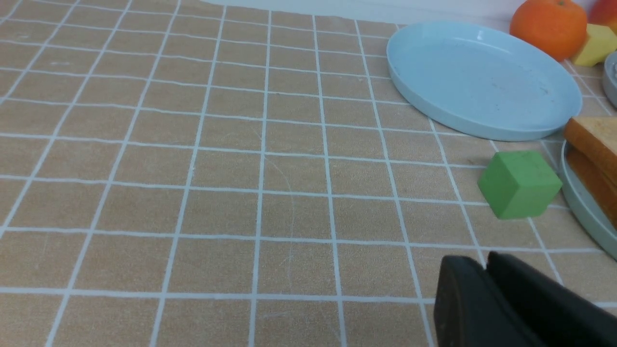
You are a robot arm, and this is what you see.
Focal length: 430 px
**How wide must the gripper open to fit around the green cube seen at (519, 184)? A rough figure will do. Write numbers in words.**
five centimetres

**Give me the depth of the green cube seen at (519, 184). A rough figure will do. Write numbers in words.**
twenty-eight centimetres

